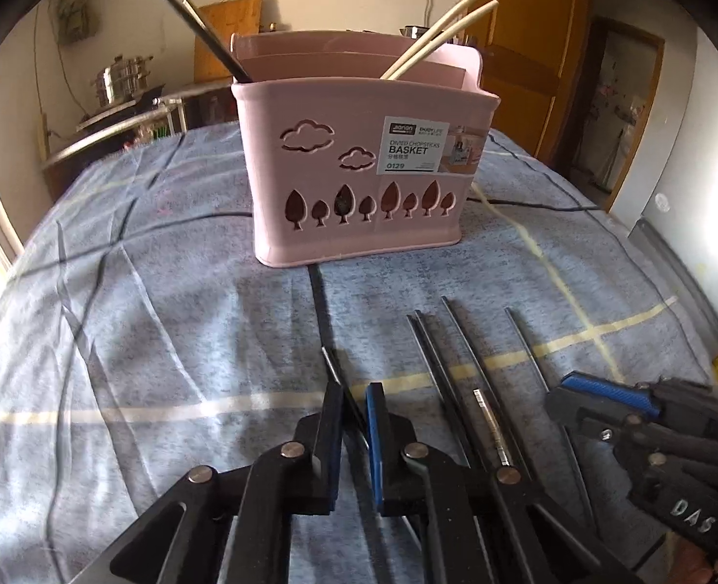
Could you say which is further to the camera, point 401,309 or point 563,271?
point 563,271

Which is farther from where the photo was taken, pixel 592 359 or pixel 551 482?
pixel 592 359

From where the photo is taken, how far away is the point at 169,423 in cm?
10.6

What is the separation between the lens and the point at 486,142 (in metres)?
0.409

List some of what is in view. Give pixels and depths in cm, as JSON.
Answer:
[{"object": "blue checked cloth", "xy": [141, 315], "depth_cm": 14.3}, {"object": "pink basket", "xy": [360, 208], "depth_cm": 17.4}, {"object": "single black chopstick", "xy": [333, 364], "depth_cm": 13.5}]

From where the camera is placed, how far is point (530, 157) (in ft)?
1.340

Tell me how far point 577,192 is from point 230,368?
18.07 inches

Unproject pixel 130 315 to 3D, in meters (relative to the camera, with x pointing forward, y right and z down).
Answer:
(0.142, -0.138, 0.011)

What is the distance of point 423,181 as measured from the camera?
0.171 metres

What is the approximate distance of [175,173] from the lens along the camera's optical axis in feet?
0.898

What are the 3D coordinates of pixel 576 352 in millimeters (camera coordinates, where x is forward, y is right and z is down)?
(146, 135, 35)

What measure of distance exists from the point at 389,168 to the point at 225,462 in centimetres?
16.6

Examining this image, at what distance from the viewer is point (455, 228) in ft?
0.679

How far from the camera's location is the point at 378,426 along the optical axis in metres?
0.089

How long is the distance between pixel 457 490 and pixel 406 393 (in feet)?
0.227

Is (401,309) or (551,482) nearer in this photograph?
(551,482)

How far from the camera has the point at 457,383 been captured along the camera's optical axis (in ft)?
0.435

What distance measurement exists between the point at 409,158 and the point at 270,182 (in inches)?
3.03
